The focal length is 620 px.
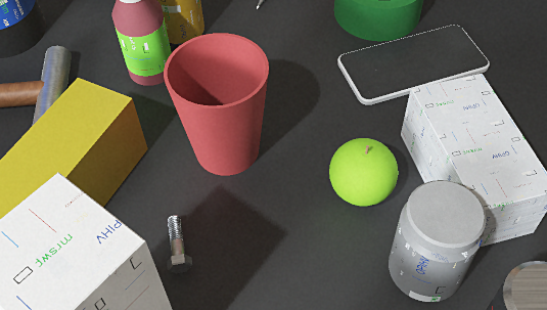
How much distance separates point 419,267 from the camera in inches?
18.45

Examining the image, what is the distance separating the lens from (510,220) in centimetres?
51.4

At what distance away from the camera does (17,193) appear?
0.497 meters

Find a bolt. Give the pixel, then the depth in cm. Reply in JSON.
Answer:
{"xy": [177, 247], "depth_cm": 53.4}

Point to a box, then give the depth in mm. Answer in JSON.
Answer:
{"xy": [479, 153], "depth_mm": 517}

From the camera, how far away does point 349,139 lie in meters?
0.618

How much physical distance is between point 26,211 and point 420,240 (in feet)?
0.875

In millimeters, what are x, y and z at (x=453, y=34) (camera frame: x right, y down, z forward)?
(205, -138, 693)

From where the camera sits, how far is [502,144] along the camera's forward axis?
0.522 meters

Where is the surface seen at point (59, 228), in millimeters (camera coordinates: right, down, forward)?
(-119, 41, 348)

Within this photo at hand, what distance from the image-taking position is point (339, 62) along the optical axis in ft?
2.204

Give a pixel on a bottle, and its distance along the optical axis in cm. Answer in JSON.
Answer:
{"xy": [140, 30], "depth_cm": 60.5}

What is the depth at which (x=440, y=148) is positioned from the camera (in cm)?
52.9

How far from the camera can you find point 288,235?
21.84 inches

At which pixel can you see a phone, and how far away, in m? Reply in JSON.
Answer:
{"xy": [411, 63], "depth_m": 0.667}
